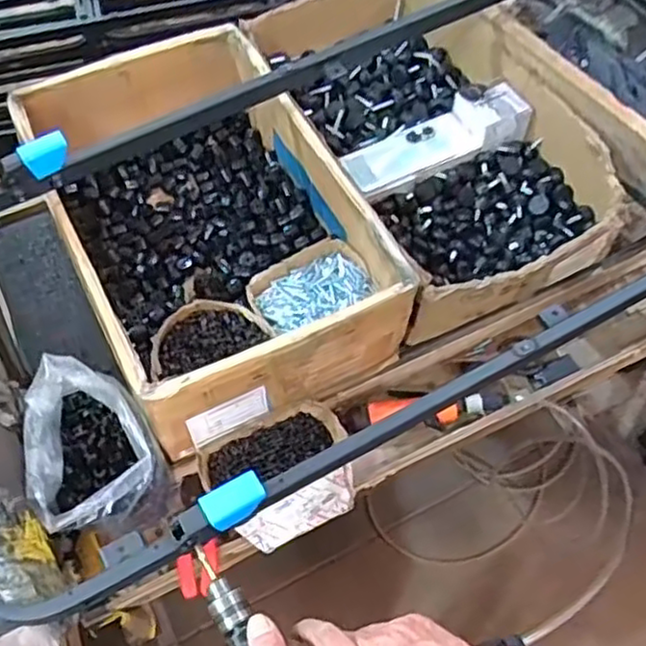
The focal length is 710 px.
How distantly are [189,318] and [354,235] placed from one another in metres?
0.241

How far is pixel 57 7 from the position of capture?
2.066 m

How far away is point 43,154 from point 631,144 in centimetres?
76.0

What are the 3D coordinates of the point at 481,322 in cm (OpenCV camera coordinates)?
(22.3, 0.0, 101.8)

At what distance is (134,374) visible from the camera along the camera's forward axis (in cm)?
74.2

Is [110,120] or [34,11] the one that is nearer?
[110,120]

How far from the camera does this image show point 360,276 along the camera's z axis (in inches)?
36.69

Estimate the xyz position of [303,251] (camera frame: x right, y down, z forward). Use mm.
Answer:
(-27, -95, 962)

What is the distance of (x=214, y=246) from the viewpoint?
3.371 feet

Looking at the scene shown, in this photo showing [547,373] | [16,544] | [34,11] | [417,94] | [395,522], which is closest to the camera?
[16,544]

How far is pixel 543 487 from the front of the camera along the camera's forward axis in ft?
5.021

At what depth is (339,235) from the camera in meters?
1.005

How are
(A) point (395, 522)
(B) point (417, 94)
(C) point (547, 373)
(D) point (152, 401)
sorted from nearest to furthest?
(D) point (152, 401) → (C) point (547, 373) → (B) point (417, 94) → (A) point (395, 522)

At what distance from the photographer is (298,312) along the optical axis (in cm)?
91.4

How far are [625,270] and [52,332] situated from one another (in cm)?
84.6

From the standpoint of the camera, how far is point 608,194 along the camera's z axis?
0.974 meters

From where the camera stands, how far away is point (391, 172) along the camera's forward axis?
3.412 ft

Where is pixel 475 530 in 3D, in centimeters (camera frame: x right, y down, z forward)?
(33.2, 45.7, 154.2)

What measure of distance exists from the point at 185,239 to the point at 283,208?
0.151 metres

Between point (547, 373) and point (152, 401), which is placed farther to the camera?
point (547, 373)

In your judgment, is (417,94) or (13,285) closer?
(13,285)

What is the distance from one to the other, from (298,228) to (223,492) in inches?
20.00

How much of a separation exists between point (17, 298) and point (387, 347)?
546 millimetres
